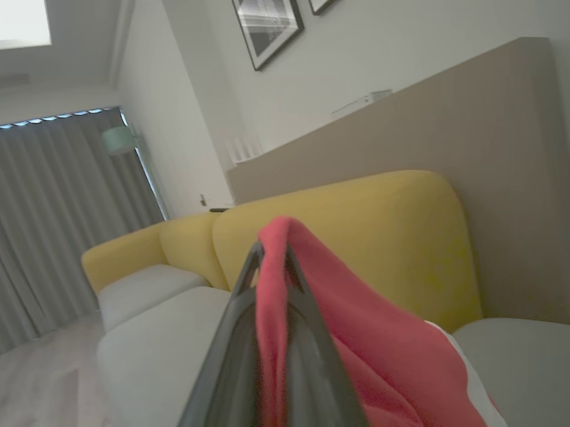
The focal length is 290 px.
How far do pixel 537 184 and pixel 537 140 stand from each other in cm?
10.1

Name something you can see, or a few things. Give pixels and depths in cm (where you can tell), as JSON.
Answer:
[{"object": "garment", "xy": [364, 338]}, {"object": "tan wall panel", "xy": [454, 118], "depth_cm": 78.5}]

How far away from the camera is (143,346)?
957mm

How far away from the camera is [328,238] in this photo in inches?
32.32

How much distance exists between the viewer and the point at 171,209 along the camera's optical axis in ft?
9.993

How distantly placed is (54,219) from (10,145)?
0.818 meters

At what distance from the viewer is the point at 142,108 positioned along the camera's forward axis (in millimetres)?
2643

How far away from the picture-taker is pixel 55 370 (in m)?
1.771

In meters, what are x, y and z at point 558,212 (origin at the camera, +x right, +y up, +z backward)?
(0.663, 0.004, -0.714)

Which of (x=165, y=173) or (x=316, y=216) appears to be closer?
(x=316, y=216)

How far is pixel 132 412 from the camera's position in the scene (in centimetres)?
66.9

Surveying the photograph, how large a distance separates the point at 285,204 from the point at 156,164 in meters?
2.313

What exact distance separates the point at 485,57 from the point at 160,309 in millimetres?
1435

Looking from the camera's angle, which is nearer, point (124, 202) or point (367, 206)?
point (367, 206)

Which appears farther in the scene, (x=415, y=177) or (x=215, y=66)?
(x=215, y=66)

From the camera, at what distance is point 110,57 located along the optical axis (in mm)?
2728

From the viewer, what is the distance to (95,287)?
236.5 centimetres

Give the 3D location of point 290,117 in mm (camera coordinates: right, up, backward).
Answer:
(30, 529, -1632)
